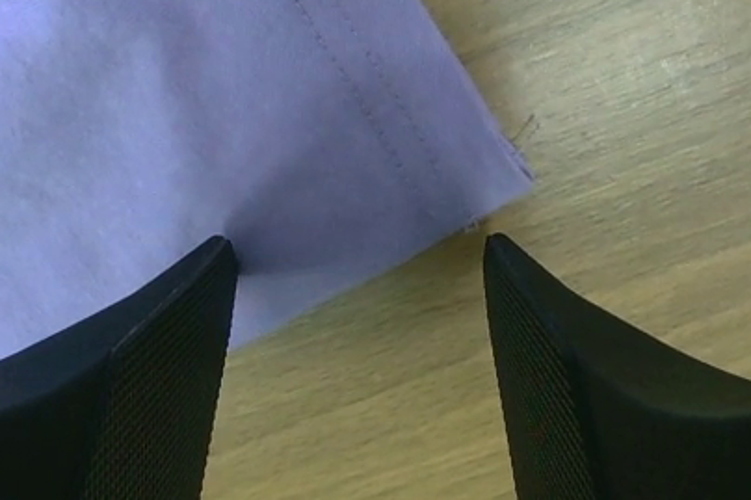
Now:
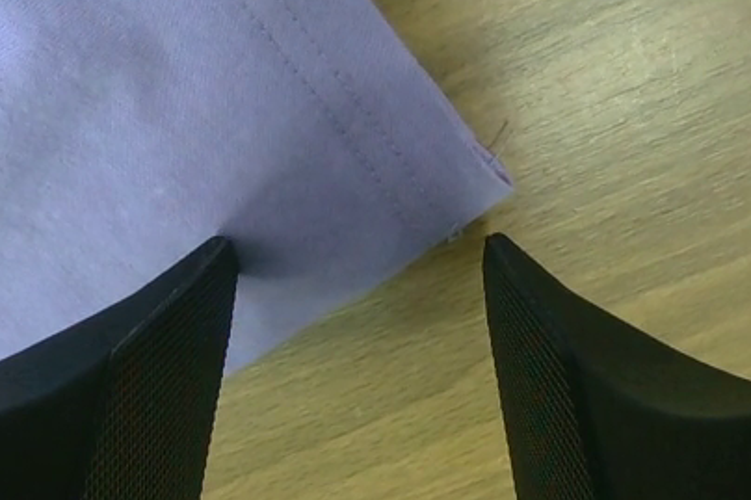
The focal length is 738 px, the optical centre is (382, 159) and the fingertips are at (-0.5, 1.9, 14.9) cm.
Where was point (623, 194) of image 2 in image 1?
[661, 162]
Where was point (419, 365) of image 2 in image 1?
[442, 331]
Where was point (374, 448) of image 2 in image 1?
[392, 415]
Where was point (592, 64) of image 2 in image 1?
[638, 25]
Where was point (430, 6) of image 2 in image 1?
out of view
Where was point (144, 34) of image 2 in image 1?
out of view
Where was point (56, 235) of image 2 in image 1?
[66, 200]
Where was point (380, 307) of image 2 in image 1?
[401, 277]
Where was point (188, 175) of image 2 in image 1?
[207, 148]
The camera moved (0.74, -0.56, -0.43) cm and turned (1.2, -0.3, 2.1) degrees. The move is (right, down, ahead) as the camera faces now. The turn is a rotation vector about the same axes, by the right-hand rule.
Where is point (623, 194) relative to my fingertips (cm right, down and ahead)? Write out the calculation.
Same point in image 1: (661, 162)
Lens distortion: small
With the camera's turn undone = (661, 162) rotated by (-1.2, 0.3, -2.1) degrees = (666, 167)
Disparity in x = 666 - 623 = 43 px
Pixels from centre = 666 - 382 = 284 px
Depth = (focal length · move right - pixels from centre · move ahead) / disparity = (738 · 0.74 - 284 · (-0.43)) / 43 = (546.12 - (-122.12)) / 43 = 668.24 / 43 = 15.5 cm
Right of the camera = (x - centre x) · depth / focal length = (623 - 382) · 15.5 / 738 = 5.1 cm
Down from the camera = (y - centre y) · depth / focal length = (194 - 159) · 15.5 / 738 = 0.7 cm
Offset = (right, down, depth) - fingertips = (5.1, 0.7, 15.5) - (-0.5, 1.9, 14.9) = (5.6, -1.2, 0.6) cm
Between the fingers? no
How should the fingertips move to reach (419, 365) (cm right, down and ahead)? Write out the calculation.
Same point in image 1: (442, 331)
Lens distortion: small
With the camera's turn undone = (442, 331) rotated by (-1.2, 0.3, -2.1) degrees = (453, 345)
Disparity in x = 453 - 419 = 34 px
Pixels from centre = 453 - 382 = 71 px
Depth = (focal length · move right - pixels from centre · move ahead) / disparity = (738 · 0.74 - 71 · (-0.43)) / 34 = (546.12 - (-30.53)) / 34 = 576.65 / 34 = 17.0 cm
Right of the camera = (x - centre x) · depth / focal length = (419 - 382) · 17.0 / 738 = 0.9 cm
Down from the camera = (y - centre y) · depth / focal length = (365 - 159) · 17.0 / 738 = 4.7 cm
Offset = (right, down, depth) - fingertips = (0.9, 4.7, 17.0) - (-0.5, 1.9, 14.9) = (1.4, 2.8, 2.1) cm
Between the fingers? no
